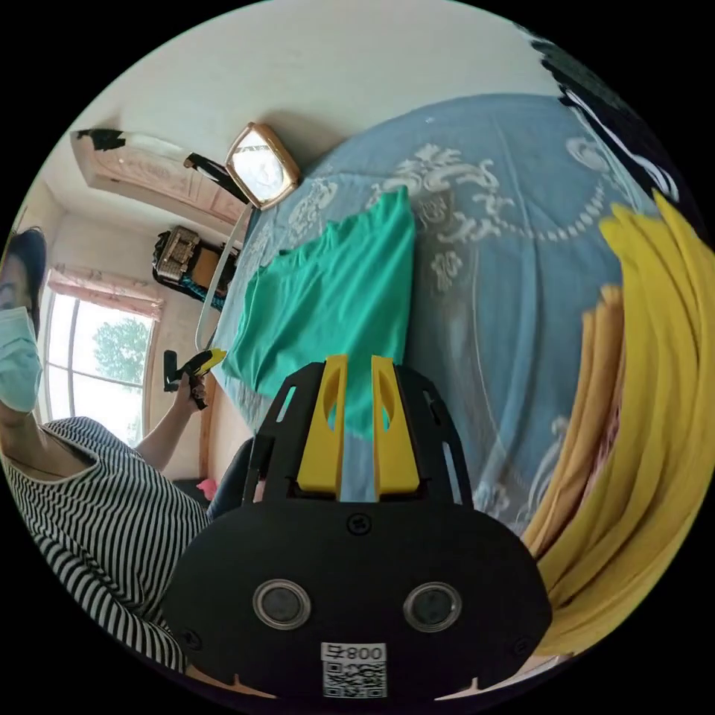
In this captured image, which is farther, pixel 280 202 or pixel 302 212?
pixel 280 202

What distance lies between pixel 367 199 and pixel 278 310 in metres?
0.32

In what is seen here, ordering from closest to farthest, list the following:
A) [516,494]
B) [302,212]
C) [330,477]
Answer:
[330,477] < [516,494] < [302,212]

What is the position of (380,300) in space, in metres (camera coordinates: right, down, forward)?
(0.024, -0.078, 0.253)

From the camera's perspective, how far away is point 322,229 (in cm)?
44.4

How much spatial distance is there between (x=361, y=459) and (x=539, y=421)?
212 millimetres

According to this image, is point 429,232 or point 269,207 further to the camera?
point 269,207

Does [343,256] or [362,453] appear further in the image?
[343,256]

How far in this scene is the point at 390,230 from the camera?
26.9cm

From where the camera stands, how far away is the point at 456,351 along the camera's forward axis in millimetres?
211

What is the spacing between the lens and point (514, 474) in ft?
0.49

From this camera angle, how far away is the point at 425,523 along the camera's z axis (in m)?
0.04

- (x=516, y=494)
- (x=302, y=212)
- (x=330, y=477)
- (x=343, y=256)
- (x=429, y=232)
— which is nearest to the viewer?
(x=330, y=477)

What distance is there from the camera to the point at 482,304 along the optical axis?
0.656 feet

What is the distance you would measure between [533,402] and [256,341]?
53.1cm

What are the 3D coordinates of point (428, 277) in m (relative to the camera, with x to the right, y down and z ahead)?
(0.086, -0.110, 0.248)

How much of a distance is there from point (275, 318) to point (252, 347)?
9.5 centimetres

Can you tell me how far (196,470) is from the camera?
9.021ft

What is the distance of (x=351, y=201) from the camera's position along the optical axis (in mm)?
392

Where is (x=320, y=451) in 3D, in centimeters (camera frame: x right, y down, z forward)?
(-1.4, 3.1, 6.8)

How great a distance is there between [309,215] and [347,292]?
15.48 inches

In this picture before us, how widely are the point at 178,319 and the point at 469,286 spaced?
11.028 ft

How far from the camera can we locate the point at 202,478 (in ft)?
9.19
